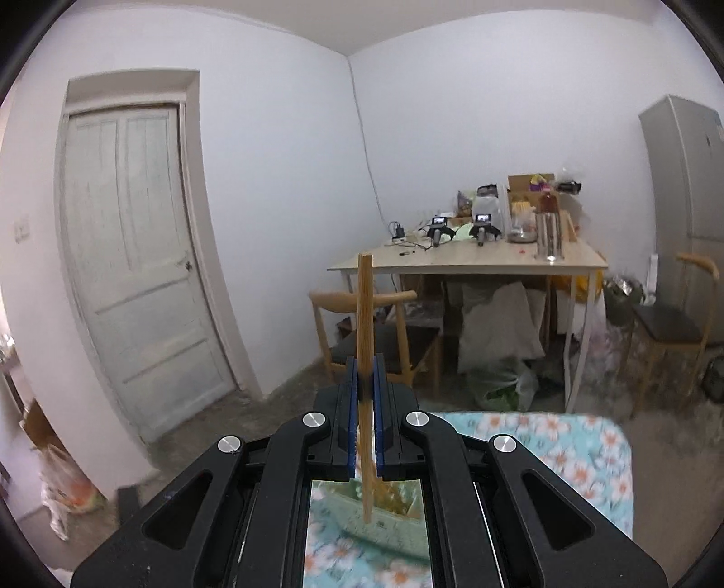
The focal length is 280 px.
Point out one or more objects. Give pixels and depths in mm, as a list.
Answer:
- chopstick (364, 344): 116 mm

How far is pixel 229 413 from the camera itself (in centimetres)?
143.9

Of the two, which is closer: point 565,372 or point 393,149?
point 565,372

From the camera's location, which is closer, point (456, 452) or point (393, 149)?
point (456, 452)

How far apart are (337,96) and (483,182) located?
1520 millimetres

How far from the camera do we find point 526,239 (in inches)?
46.88

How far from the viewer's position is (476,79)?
5.373ft

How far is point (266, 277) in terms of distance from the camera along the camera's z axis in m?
1.616

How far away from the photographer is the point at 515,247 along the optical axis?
1.121 meters

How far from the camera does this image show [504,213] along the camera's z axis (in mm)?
1317

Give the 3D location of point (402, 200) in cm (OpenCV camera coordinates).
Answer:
(29.4, -88.2, 241.1)

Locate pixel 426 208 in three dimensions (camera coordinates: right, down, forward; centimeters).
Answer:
(49.1, -78.0, 230.8)

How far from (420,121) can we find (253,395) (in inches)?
98.71

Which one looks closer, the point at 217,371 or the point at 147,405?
the point at 147,405

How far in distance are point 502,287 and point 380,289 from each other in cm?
87.1

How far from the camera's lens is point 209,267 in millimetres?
1430

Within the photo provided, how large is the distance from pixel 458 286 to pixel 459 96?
159.9 centimetres

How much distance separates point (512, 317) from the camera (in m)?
1.420
